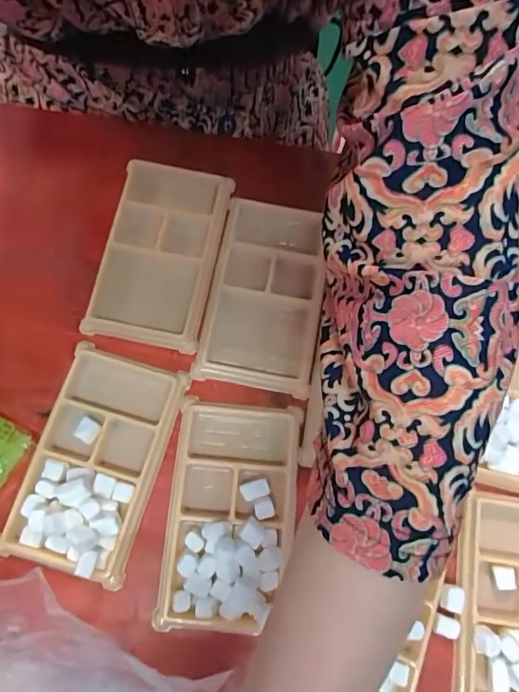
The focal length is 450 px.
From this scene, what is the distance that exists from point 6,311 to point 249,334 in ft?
0.541

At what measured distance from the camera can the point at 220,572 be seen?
0.851 ft

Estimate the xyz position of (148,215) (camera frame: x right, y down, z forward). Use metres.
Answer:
(-0.079, -0.092, 0.324)

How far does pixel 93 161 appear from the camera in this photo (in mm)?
345

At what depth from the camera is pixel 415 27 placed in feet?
0.452

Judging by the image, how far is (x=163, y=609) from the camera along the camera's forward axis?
25.5cm

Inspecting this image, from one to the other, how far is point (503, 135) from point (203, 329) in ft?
0.702

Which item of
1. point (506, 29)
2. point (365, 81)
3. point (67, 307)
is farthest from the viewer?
point (67, 307)

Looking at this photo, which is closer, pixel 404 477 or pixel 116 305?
pixel 404 477

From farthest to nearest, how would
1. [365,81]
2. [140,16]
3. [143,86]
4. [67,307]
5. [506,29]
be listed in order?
[143,86] → [67,307] → [140,16] → [365,81] → [506,29]

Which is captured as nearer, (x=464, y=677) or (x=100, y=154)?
(x=464, y=677)

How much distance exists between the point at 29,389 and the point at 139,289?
10.0cm

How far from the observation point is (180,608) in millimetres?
252

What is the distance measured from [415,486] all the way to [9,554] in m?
0.250

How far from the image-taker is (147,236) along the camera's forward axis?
32.2 cm

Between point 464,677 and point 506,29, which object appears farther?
point 464,677

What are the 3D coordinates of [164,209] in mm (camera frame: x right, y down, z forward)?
(-68, -97, 328)

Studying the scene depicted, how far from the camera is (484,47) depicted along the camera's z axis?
13.6 cm

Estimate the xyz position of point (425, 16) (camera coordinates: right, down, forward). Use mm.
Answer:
(48, -95, 136)

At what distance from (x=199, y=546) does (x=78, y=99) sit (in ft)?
1.109

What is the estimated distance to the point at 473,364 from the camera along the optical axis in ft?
0.460

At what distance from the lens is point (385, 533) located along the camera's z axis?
5.32 inches

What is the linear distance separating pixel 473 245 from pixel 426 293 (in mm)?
20
